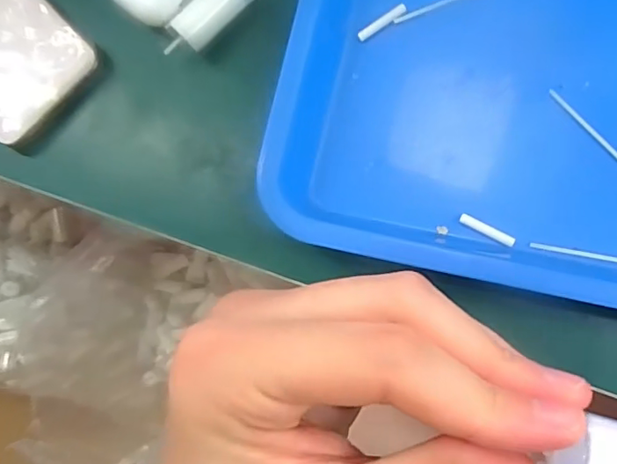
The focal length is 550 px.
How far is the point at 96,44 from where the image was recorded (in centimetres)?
35.7

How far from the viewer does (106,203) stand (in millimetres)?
352

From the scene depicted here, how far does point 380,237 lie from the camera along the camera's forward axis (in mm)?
285

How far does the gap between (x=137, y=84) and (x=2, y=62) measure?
7.7cm

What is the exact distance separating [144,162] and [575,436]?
0.962 ft

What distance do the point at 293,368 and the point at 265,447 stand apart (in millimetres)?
21

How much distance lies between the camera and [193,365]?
123 millimetres

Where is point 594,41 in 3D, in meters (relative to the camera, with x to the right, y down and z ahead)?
(0.161, -0.106, 0.290)

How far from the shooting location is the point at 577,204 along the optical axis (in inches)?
10.56

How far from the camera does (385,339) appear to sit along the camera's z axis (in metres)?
0.11

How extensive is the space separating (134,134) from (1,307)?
532 mm

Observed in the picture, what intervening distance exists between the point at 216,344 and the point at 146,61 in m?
0.27

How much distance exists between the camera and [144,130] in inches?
13.70

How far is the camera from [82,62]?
0.35 metres

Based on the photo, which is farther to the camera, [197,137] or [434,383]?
[197,137]

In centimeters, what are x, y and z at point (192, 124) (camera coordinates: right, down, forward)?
(-6.3, -6.1, 33.9)

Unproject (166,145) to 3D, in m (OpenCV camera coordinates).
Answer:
(-0.078, -0.049, 0.342)

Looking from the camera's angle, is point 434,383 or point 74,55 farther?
point 74,55

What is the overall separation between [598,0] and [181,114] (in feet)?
0.81

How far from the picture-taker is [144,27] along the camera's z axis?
1.128ft
